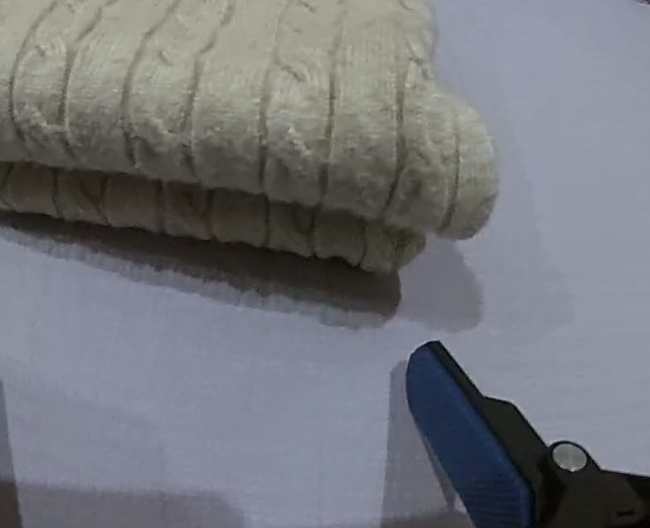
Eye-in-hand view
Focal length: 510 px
What's the depth of the spot at pixel <91, 347> in this frame (meters)?
=> 0.105
Which has the lower depth value, the spot at pixel <92, 24> or the spot at pixel <543, 307>?
=> spot at pixel <92, 24>
Kindly provide the distance between the spot at pixel <106, 0> and the spot at pixel <91, 347>. Answer in meters.
=> 0.081
From this vantage point, how far off is the spot at pixel <457, 19> (meters)?
=> 0.206
